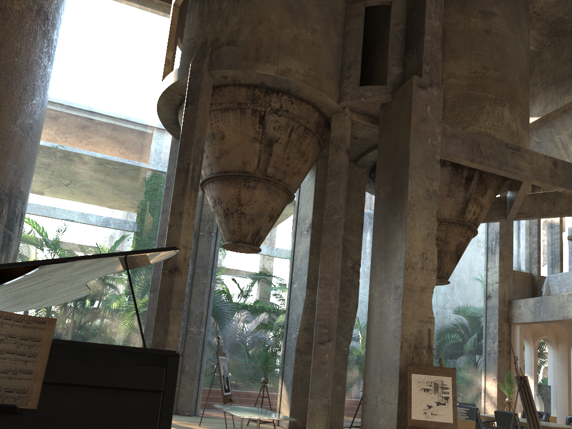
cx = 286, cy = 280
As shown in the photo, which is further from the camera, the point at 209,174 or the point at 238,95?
the point at 209,174

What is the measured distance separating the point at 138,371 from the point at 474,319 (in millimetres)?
56613

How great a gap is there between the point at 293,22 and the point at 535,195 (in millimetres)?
7712

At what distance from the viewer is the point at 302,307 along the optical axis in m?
11.1

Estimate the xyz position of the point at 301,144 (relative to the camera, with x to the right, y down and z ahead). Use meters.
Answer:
(0.30, -2.69, 9.67)

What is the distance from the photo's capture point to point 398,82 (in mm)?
9135

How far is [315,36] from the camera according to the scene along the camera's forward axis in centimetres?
907

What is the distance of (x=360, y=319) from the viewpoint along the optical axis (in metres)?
49.3

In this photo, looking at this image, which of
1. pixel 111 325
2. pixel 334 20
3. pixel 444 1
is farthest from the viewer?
pixel 111 325

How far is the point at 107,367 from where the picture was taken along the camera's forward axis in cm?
131

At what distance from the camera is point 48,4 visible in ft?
25.9

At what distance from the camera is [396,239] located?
8219mm

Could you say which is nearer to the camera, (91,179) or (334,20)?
(334,20)

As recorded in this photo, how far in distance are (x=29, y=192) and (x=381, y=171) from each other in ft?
20.2

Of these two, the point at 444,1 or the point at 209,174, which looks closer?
the point at 209,174

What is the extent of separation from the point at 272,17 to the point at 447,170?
189 inches

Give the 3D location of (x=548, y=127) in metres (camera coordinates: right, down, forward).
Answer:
(7.96, -4.67, 14.89)

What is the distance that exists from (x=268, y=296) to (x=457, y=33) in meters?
44.0

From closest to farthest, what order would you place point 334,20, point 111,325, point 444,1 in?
point 334,20, point 444,1, point 111,325

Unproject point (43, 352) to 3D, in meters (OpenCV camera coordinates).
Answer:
(-0.63, 0.19, 1.27)

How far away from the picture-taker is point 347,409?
41.6 meters

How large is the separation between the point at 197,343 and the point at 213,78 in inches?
241

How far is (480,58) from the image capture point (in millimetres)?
10494
